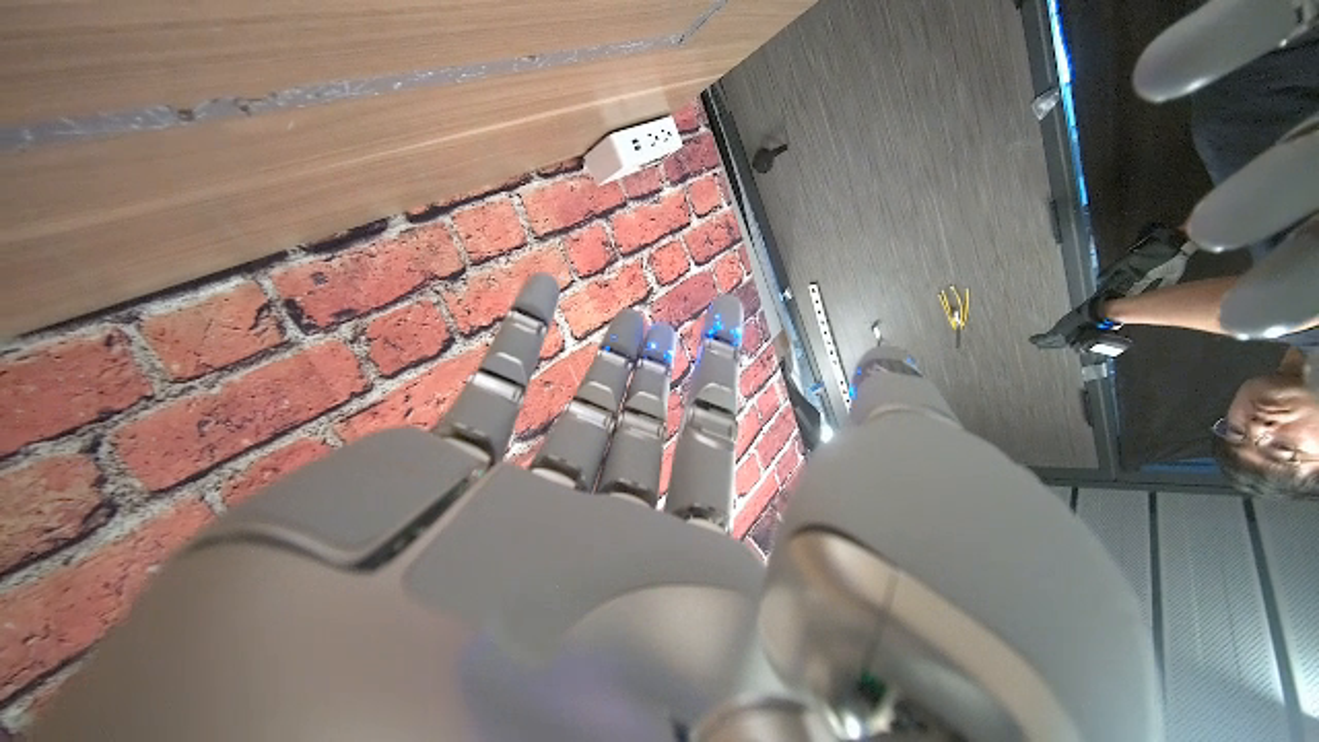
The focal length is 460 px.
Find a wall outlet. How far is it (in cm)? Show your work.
Position in the image: (639, 145)
Opposite edges: (583, 169), (676, 129)
Span in pixels = sqrt((676 - 583)**2 + (169 - 129)**2) = 101 px
True span ~ 15.3 cm
Distance from the camera = focal length * true span / span in pixels = 460 * 15.3 / 101 = 69.7 cm
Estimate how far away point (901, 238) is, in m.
1.707
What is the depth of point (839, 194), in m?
1.752
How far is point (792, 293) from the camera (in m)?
2.093
